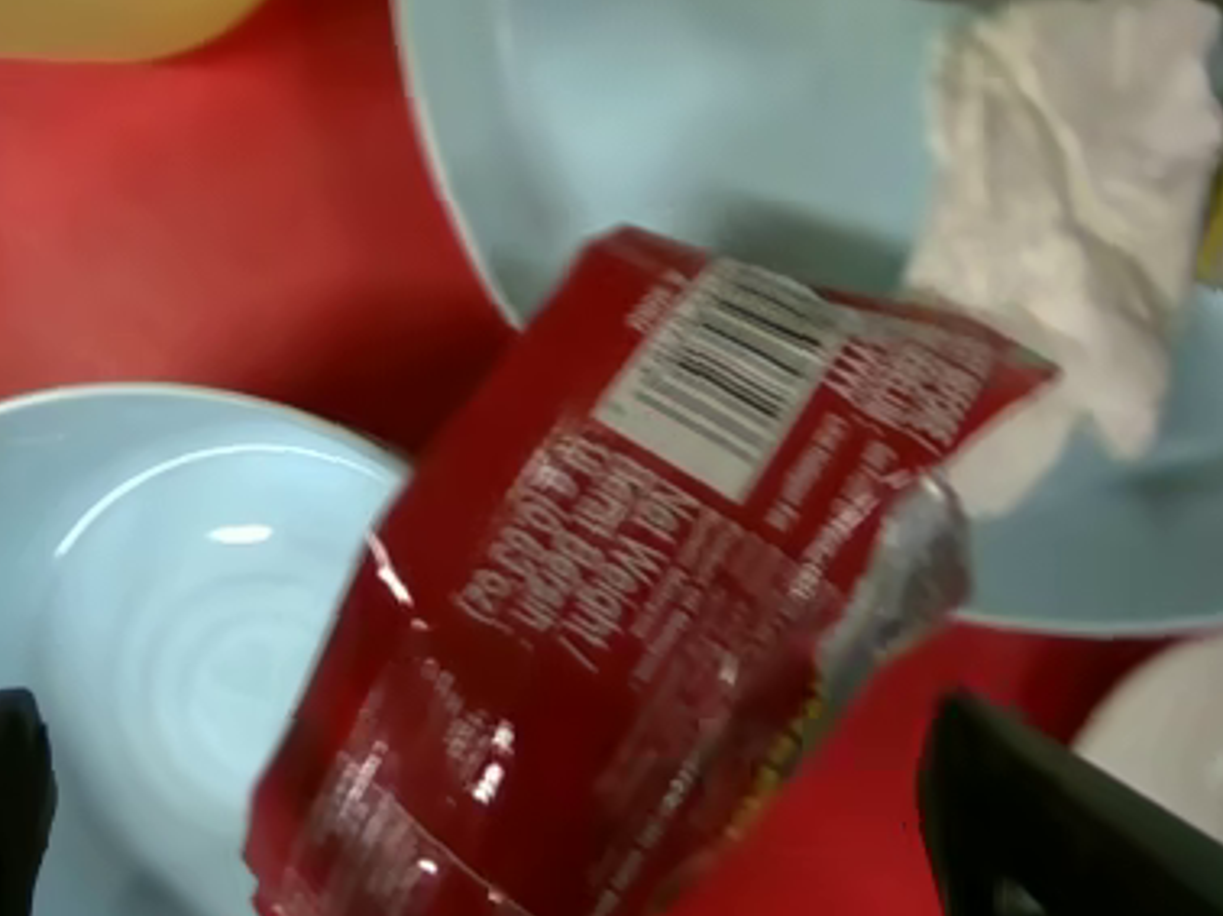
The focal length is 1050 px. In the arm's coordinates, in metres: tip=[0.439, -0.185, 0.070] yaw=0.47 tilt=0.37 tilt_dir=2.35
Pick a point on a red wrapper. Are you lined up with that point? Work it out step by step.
Red wrapper: pixel (655, 593)
Where the gripper would land: (494, 705)
Error right in the picture ≈ 0.015 m
Error up in the picture ≈ 0.012 m
Picture right, in the arm's axes = (cos(yaw), sin(yaw)) = (cos(0.47), sin(0.47)) = (0.892, 0.453)
Picture up, in the arm's axes = (-sin(yaw), cos(yaw)) = (-0.453, 0.892)
Move = error right · picture right + error up · picture up = 0.015 · (0.892, 0.453) + 0.012 · (-0.453, 0.892) = (0.008, 0.017) m
Goal = tip + move = (0.439, -0.185) + (0.008, 0.017) = (0.447, -0.168) m
Length of the move = √(0.008² + 0.017²) = 0.019 m
Lined up (within 0.02 m)? 0.019 < 0.02, so yes
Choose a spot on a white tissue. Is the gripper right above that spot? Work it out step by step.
White tissue: pixel (1075, 144)
Where the gripper would land: (494, 705)
Error right in the picture ≈ 0.058 m
Error up in the picture ≈ 0.057 m
Picture right, in the arm's axes = (cos(yaw), sin(yaw)) = (cos(0.47), sin(0.47)) = (0.892, 0.453)
Picture up, in the arm's axes = (-sin(yaw), cos(yaw)) = (-0.453, 0.892)
Move = error right · picture right + error up · picture up = 0.058 · (0.892, 0.453) + 0.057 · (-0.453, 0.892) = (0.026, 0.077) m
Goal = tip + move = (0.439, -0.185) + (0.026, 0.077) = (0.465, -0.108) m
Length of the move = √(0.026² + 0.077²) = 0.081 m
Lined up (within 0.02 m)? 0.081 ≥ 0.02, so no
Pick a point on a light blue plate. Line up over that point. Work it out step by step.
Light blue plate: pixel (622, 50)
Where the gripper would land: (494, 705)
Error right in the picture ≈ 0.011 m
Error up in the picture ≈ 0.075 m
Picture right, in the arm's axes = (cos(yaw), sin(yaw)) = (cos(0.47), sin(0.47)) = (0.892, 0.453)
Picture up, in the arm's axes = (-sin(yaw), cos(yaw)) = (-0.453, 0.892)
Move = error right · picture right + error up · picture up = 0.011 · (0.892, 0.453) + 0.075 · (-0.453, 0.892) = (-0.024, 0.072) m
Goal = tip + move = (0.439, -0.185) + (-0.024, 0.072) = (0.415, -0.113) m
Length of the move = √((-0.024)² + 0.072²) = 0.076 m
Lined up before the move (within 0.02 m)? 0.076 ≥ 0.02, so no
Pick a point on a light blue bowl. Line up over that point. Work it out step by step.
Light blue bowl: pixel (72, 632)
Where the gripper would land: (494, 705)
Error right in the picture ≈ -0.079 m
Error up in the picture ≈ -0.018 m, after correcting for the viewing angle (in raw pixels, the point is above the landing spot)
Picture right, in the arm's axes = (cos(yaw), sin(yaw)) = (cos(0.47), sin(0.47)) = (0.892, 0.453)
Picture up, in the arm's axes = (-sin(yaw), cos(yaw)) = (-0.453, 0.892)
Move = error right · picture right + error up · picture up = -0.079 · (0.892, 0.453) + (-0.018) · (-0.453, 0.892) = (-0.062, -0.052) m
Goal = tip + move = (0.439, -0.185) + (-0.062, -0.052) = (0.377, -0.237) m
Length of the move = √((-0.062)² + (-0.052)²) = 0.081 m
Lined up before the move (within 0.02 m)? 0.081 ≥ 0.02, so no
